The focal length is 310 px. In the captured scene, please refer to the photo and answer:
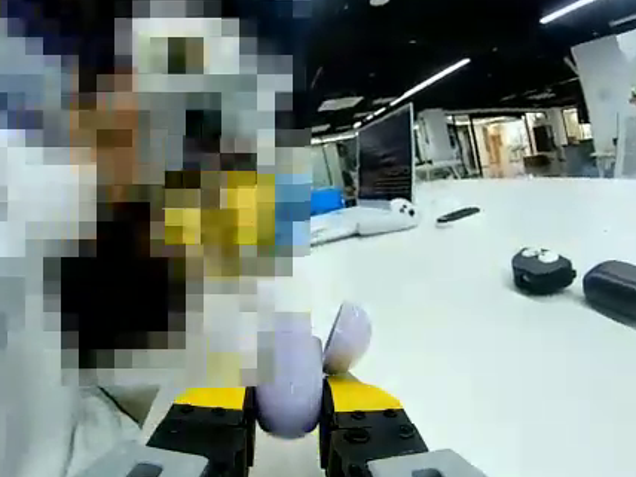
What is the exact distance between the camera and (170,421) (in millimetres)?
68

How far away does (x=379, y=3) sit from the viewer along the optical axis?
253.3cm

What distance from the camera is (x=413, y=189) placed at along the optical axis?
65.4cm

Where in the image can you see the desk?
(543, 401)

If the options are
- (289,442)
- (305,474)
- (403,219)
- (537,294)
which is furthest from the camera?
(403,219)

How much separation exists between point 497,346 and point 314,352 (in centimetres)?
16.2

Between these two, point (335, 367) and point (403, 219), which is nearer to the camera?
point (335, 367)

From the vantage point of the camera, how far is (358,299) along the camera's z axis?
331 millimetres

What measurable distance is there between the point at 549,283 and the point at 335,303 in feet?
0.720

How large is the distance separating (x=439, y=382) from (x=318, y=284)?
244 mm

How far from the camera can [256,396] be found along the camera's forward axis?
9.0 cm

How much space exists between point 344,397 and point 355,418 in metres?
0.010

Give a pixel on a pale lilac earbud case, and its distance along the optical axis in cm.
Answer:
(291, 390), 8.6 cm

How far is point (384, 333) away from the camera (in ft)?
0.816

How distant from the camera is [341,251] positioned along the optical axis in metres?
0.550

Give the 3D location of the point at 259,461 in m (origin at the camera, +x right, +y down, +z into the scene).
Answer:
(-0.028, 0.118, 0.133)

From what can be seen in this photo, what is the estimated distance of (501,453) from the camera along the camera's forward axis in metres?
0.103

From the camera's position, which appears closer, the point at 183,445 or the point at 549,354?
the point at 183,445

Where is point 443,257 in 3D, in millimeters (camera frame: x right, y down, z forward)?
(171, 27, 403)
